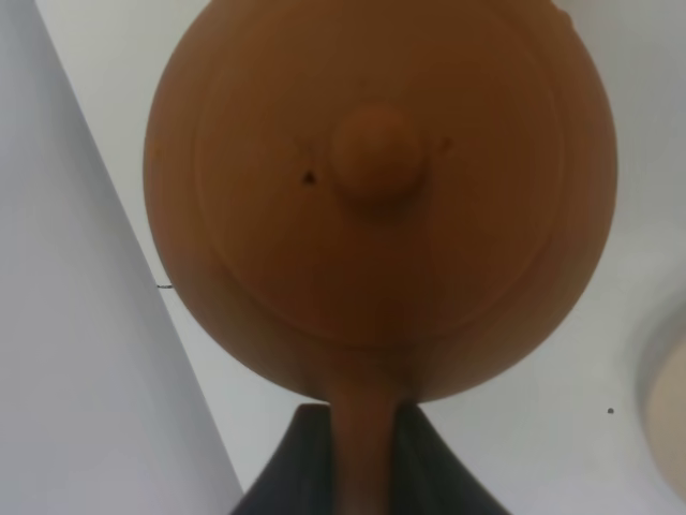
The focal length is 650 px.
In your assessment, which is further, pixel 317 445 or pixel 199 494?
pixel 199 494

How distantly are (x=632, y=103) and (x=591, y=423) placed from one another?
0.106m

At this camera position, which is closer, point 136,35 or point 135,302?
point 136,35

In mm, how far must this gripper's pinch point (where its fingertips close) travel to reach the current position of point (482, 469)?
142

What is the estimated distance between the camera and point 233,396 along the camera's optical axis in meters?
0.297

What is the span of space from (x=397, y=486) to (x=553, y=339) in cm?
12.5

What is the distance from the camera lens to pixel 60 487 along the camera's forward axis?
1.083ft

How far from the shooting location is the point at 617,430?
217 mm

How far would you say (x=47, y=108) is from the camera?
0.881 feet

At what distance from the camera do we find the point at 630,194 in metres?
0.182

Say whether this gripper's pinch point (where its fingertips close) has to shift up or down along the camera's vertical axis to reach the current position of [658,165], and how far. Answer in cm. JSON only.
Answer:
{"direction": "up", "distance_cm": 5.6}

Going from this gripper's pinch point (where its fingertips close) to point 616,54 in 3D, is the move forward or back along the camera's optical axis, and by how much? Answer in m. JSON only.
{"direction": "forward", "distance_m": 0.048}

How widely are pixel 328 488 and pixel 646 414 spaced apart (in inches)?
5.78

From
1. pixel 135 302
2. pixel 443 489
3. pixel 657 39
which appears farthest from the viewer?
pixel 135 302

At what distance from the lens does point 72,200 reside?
0.283m

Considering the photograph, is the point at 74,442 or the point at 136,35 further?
the point at 74,442

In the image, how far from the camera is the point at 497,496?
251 millimetres

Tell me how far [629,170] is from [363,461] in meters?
0.123

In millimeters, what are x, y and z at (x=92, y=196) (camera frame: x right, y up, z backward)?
(-109, 28, -280)

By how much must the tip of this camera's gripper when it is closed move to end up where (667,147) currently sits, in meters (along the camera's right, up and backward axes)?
(0.081, 0.060, -0.050)

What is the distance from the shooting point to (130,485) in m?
0.323

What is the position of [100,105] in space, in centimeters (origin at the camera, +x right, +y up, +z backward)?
(-9.5, 6.0, -25.2)

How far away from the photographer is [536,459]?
0.774 ft

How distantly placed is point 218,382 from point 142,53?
0.144m

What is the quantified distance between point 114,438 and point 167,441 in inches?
1.02

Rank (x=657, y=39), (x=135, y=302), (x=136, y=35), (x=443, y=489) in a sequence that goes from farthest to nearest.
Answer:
(x=135, y=302) → (x=136, y=35) → (x=657, y=39) → (x=443, y=489)

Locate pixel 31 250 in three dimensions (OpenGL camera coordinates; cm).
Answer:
(-14.2, 0.5, -29.4)
